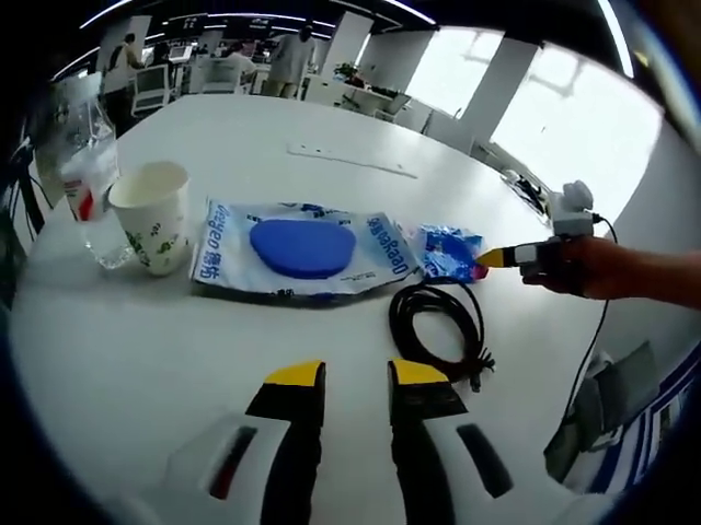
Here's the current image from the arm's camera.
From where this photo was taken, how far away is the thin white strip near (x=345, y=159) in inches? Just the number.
16.9
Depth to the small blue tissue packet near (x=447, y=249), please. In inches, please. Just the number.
12.1
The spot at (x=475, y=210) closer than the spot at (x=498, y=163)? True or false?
True.
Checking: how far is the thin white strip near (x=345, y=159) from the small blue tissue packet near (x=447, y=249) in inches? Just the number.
10.6
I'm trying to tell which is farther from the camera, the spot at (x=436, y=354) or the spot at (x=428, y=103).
spot at (x=428, y=103)
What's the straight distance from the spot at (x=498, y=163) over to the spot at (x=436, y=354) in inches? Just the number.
102.3
